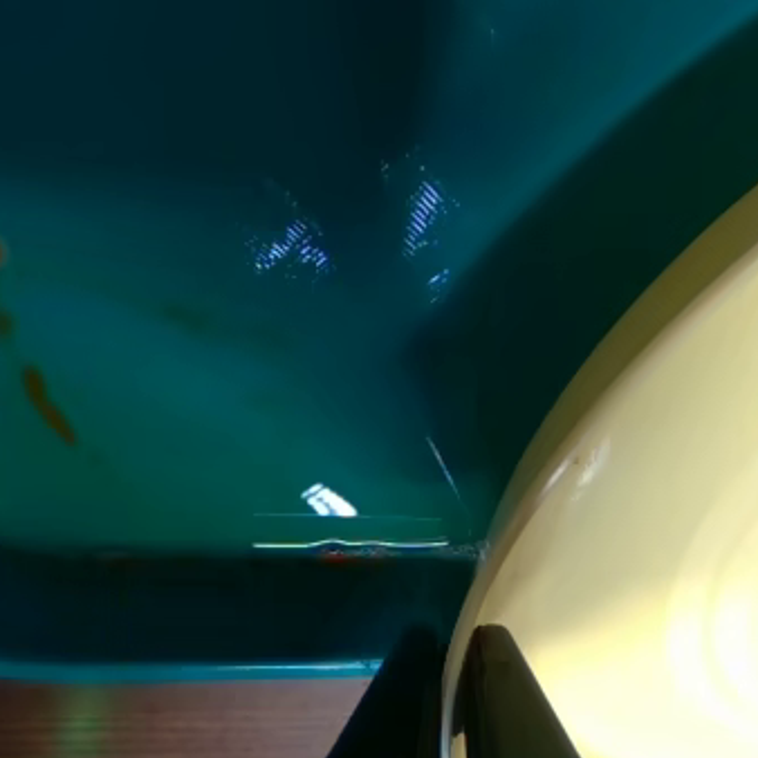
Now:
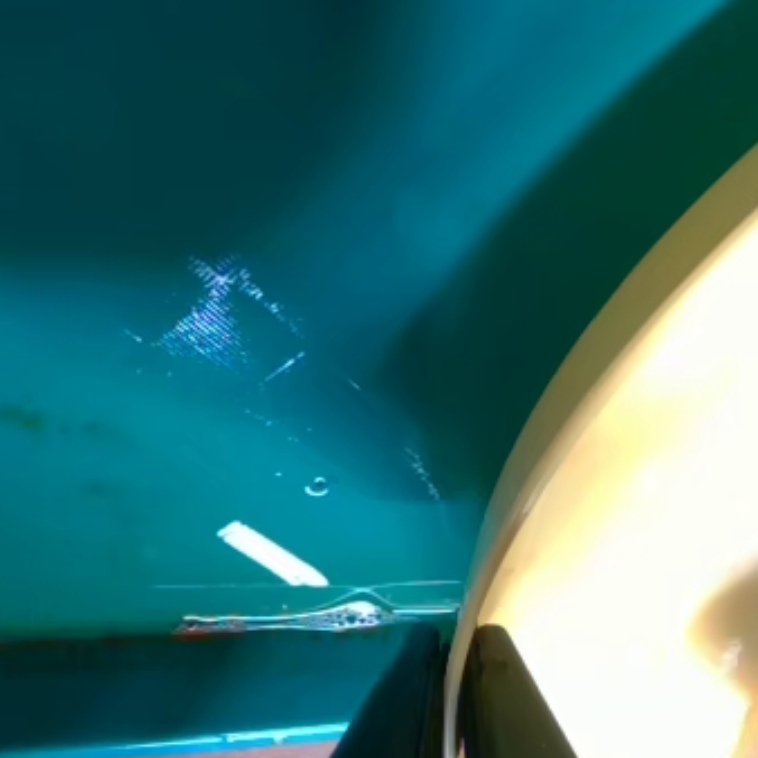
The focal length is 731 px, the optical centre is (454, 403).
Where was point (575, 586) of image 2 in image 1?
[739, 517]
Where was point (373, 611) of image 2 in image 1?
hidden
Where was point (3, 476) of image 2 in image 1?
[162, 382]
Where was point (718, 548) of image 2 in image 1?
out of view
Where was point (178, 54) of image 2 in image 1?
out of view
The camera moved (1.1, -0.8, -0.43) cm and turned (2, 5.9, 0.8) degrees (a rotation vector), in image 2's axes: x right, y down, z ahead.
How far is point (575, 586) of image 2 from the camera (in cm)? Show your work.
Match in image 1: (739, 517)
Lens distortion: small
With the camera's turn undone = (739, 517) rotated by (-2, -5.9, -0.8) degrees = (658, 536)
Parallax in x = 658 - 575 = 83 px
Pixels from centre = 658 - 454 = 204 px
Depth = (focal length * move right - pixels from centre * move ahead) / parallax = (731 * 1.1 - 204 * (-0.43)) / 83 = (804.1 - (-87.72)) / 83 = 891.82 / 83 = 10.7 cm
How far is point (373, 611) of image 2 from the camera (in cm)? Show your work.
Match in image 1: hidden, so can't triangulate
Depth ≈ 12.1 cm
